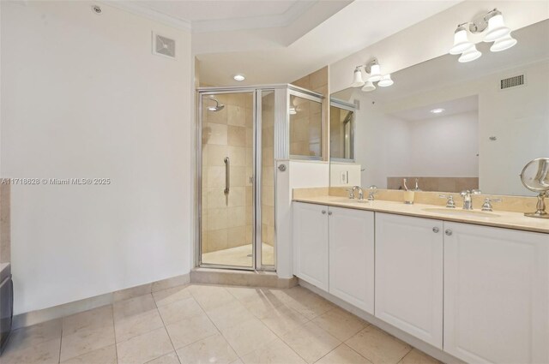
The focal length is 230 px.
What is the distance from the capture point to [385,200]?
218 centimetres

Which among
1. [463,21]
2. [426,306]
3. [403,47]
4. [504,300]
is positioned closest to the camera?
[504,300]

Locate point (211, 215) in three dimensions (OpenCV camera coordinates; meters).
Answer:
(-0.78, 0.41, 2.88)

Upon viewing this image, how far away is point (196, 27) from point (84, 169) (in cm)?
171

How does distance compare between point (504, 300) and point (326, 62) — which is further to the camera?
point (326, 62)

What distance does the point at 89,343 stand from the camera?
5.01 feet

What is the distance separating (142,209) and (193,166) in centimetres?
63

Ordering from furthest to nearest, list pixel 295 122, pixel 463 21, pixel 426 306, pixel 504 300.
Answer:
pixel 295 122
pixel 463 21
pixel 426 306
pixel 504 300

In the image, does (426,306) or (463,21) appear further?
(463,21)

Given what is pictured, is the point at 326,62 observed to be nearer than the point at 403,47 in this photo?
No

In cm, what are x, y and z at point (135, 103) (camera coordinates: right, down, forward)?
(-125, -71, 209)

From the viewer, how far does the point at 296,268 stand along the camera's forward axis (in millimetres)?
2291

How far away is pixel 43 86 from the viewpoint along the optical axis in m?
1.74

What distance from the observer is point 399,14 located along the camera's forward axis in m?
1.81

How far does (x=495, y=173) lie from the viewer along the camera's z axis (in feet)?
5.19

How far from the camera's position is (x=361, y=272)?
5.56 feet

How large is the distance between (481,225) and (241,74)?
2.75 meters

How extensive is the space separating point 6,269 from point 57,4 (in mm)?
1975

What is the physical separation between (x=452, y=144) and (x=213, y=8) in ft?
7.83

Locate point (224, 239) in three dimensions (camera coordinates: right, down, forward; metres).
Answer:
(-0.66, 0.76, 3.06)

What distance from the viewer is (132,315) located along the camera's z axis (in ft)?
6.01

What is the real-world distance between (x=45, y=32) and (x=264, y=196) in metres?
2.20

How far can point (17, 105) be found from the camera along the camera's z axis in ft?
5.48
